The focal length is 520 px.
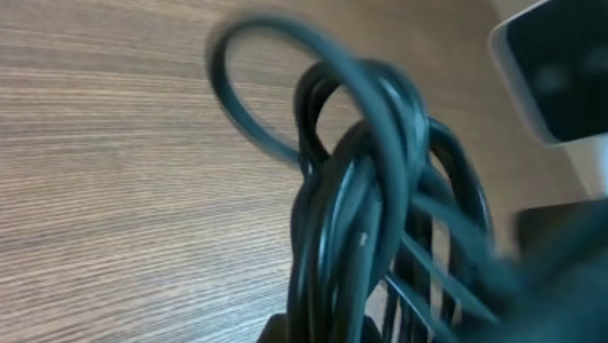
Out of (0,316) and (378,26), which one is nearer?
(0,316)

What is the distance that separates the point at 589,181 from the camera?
33.60 inches

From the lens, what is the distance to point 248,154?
1.230ft

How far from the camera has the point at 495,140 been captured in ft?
2.221

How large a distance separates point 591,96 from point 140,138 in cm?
25.5

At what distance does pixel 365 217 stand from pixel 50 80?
267 mm

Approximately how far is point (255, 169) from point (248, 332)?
0.114 m

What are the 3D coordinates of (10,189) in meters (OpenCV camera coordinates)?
(-0.144, 0.009, 0.260)

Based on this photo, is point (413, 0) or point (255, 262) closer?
point (255, 262)

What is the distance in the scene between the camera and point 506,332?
9.2 cm

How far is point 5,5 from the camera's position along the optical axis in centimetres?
29.7

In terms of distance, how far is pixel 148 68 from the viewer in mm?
346

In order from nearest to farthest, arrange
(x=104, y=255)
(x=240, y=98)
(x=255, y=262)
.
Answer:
(x=104, y=255)
(x=255, y=262)
(x=240, y=98)

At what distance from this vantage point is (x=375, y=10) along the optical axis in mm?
599

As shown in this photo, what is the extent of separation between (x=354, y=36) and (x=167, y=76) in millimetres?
252

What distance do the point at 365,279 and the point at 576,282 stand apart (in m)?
0.044

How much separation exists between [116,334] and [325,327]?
21.4cm

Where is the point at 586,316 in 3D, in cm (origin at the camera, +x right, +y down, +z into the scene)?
(5.3, 2.7, 9.6)

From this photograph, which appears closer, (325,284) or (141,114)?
(325,284)

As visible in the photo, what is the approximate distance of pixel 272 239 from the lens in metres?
0.357

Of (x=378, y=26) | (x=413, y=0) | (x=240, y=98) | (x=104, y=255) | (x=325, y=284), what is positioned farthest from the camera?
(x=413, y=0)

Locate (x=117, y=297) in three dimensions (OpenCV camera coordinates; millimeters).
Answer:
(-96, 65, 272)

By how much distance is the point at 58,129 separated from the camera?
28.9 cm
